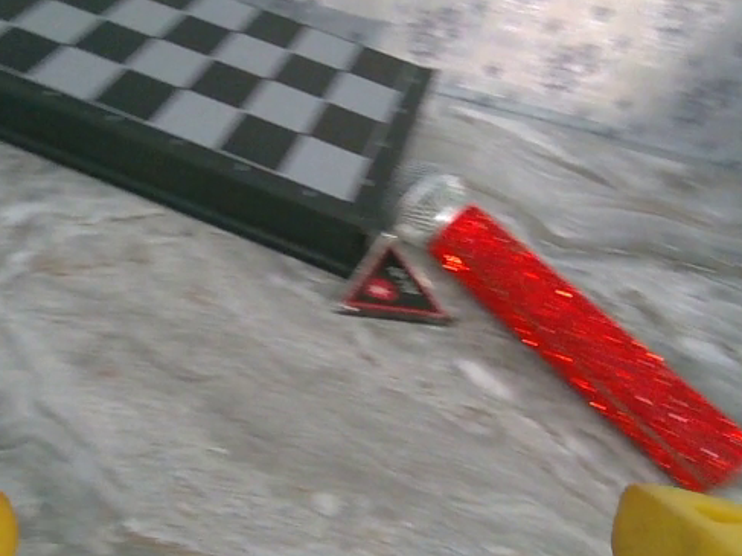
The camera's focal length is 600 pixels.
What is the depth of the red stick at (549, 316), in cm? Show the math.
True size ≈ 18.1 cm
Opposite edges: (446, 226), (732, 476)
Size in pixels = sqrt((732 - 446)^2 + (476 - 226)^2) = 380 px
Distance from the camera = focal length * true size / size in pixels = 600 * 18.1 / 380 = 28.6 cm
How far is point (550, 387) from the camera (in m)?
0.33
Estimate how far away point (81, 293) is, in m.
0.31
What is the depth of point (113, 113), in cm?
33.7
